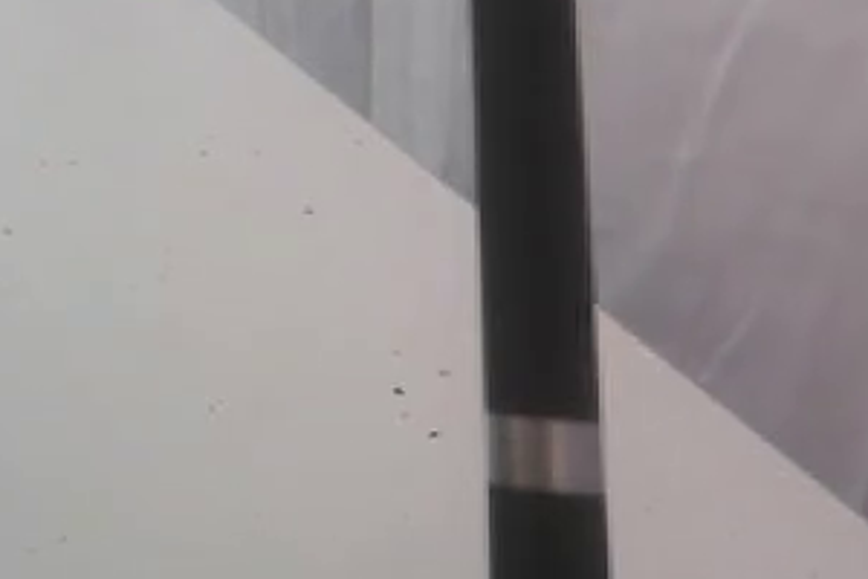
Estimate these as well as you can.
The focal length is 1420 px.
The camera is 26.3 centimetres above the work surface.
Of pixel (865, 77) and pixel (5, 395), pixel (5, 395) is lower.
